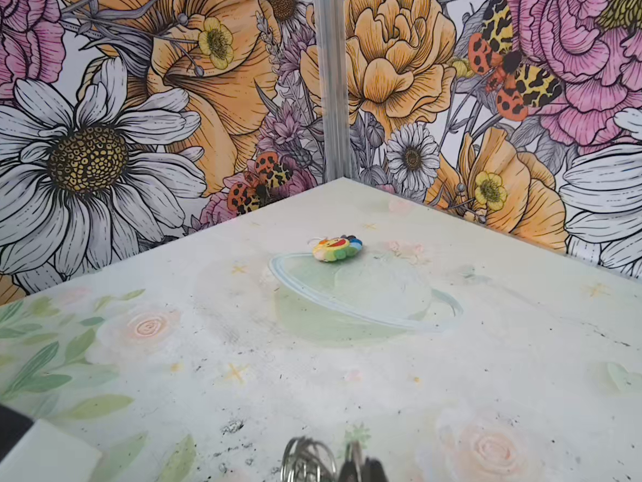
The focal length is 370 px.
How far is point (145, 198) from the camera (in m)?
0.588
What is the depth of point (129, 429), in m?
0.317
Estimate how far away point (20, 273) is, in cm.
50.9
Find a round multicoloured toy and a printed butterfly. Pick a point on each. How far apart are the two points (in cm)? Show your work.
Round multicoloured toy: at (344, 247), depth ≈ 51.3 cm
Printed butterfly: at (525, 85), depth ≈ 51.0 cm
Offset in the image plane ≈ 33.0 cm
Depth offset = 51.3 - 51.0 = 0.3 cm
Total distance = √(offset in the image plane² + depth offset²) = √(33.0² + 0.3²) = 33.0 cm
